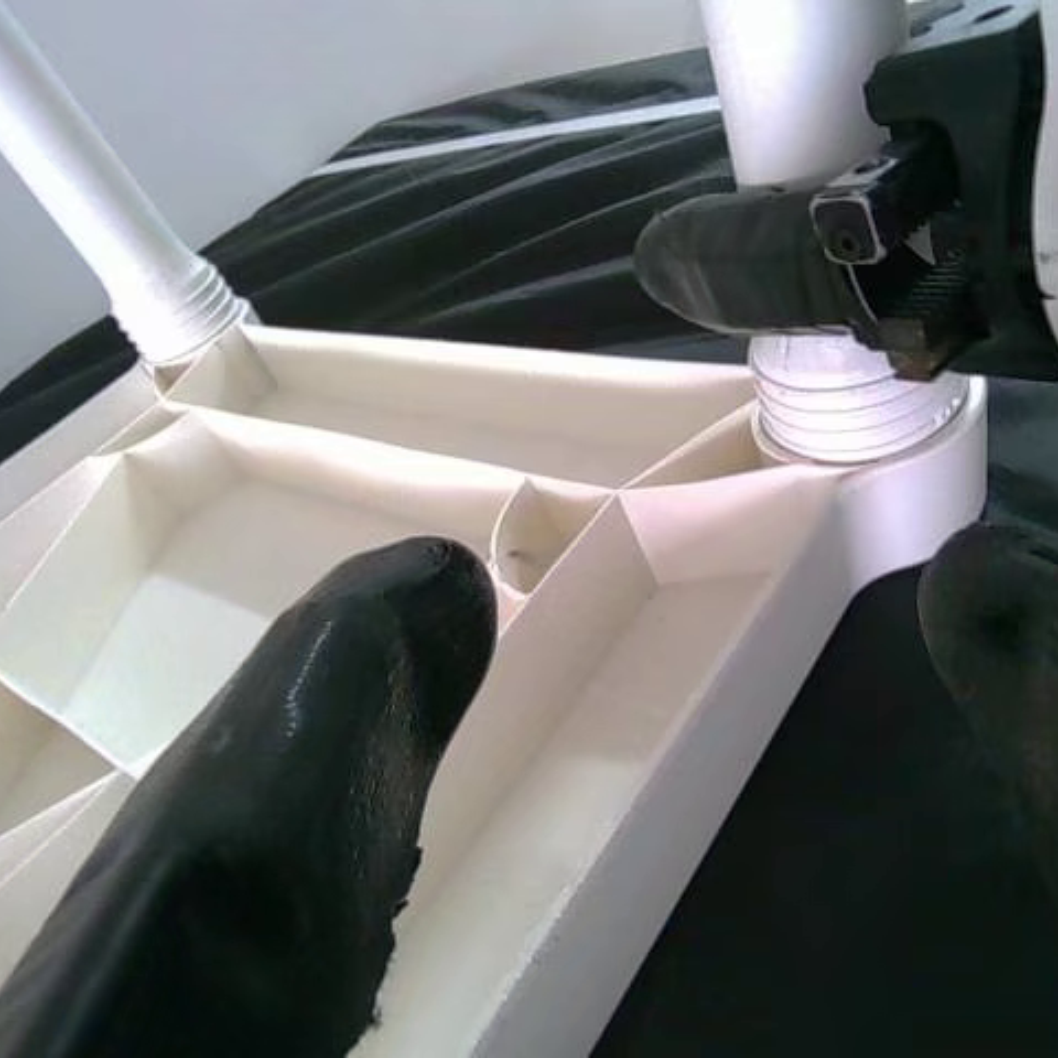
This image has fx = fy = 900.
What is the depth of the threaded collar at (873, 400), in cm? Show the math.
Actual size: about 4.4 cm
Opposite edges: (757, 400), (962, 400)
Size in pixels = 962 - 757 = 205 px
Distance from the camera = focal length * actual size / size in pixels = 900 * 4.4 / 205 = 19.3 cm
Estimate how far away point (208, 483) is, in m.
0.327
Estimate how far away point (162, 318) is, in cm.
36.8
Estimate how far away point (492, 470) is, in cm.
24.1
